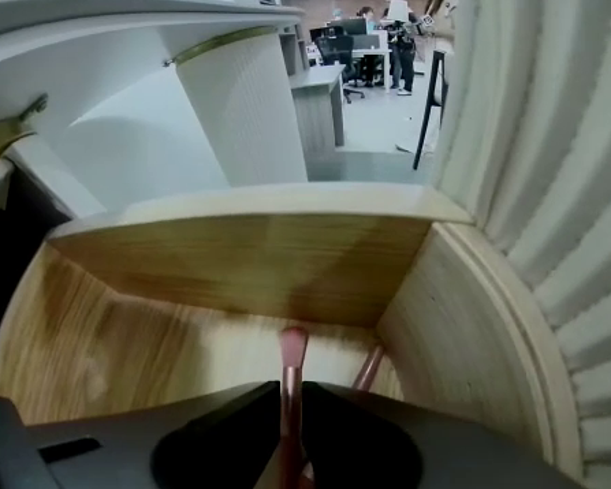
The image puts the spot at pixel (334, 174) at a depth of 121.8 cm.
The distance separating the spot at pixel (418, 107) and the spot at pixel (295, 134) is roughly 284.3 cm.
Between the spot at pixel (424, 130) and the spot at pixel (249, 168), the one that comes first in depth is the spot at pixel (249, 168).
